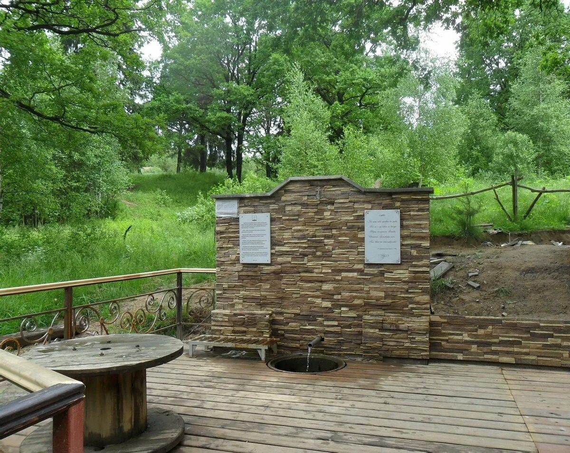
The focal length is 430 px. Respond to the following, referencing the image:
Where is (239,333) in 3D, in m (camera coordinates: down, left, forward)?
(1.37, 0.59, 5.55)

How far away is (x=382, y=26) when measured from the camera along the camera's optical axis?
306 inches

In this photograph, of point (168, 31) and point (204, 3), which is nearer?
point (168, 31)

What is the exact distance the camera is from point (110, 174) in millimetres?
16859

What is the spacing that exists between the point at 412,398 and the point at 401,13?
21.8 ft

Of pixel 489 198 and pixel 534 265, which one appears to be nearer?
pixel 534 265

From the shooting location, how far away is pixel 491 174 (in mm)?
19875

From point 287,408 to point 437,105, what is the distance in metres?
20.4

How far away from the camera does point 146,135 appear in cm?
1010

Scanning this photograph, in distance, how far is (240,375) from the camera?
15.1 feet

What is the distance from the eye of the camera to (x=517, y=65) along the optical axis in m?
25.8

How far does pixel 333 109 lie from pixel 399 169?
6.65 meters

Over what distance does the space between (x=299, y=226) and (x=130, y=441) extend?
3214 mm

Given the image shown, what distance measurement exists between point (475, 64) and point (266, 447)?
2883 centimetres

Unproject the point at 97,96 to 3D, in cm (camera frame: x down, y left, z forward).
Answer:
(-281, 406, 937)

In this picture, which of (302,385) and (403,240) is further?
(403,240)

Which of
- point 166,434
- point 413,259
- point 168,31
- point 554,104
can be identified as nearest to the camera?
point 166,434

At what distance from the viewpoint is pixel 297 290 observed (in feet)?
18.1

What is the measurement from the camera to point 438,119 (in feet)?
67.7

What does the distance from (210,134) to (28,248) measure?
18.2 m

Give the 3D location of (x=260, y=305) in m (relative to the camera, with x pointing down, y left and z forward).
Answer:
(1.03, 0.32, 5.66)

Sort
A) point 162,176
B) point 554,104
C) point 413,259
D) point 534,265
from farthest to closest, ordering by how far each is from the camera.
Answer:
point 162,176 → point 554,104 → point 534,265 → point 413,259

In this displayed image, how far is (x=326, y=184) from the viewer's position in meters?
5.43
